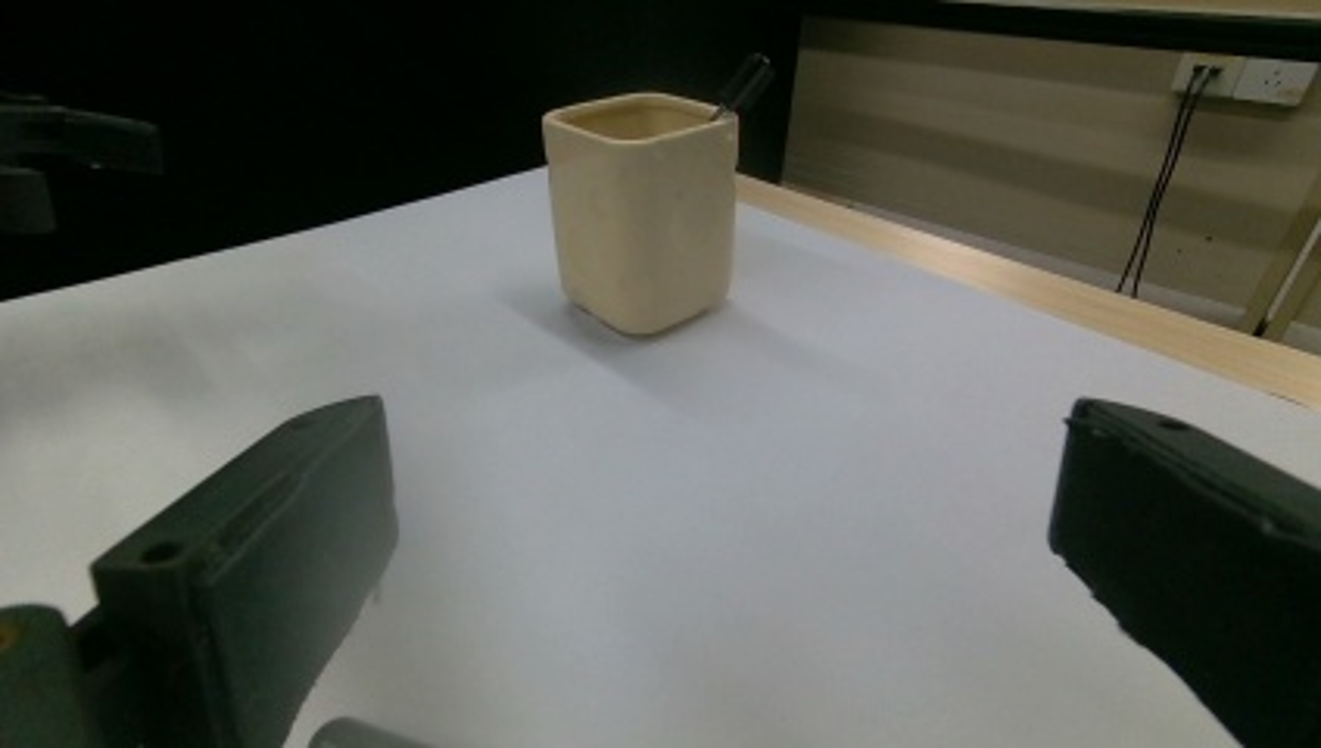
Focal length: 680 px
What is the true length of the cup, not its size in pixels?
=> That's around 13.8 centimetres.
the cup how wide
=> 9.7 centimetres or so.
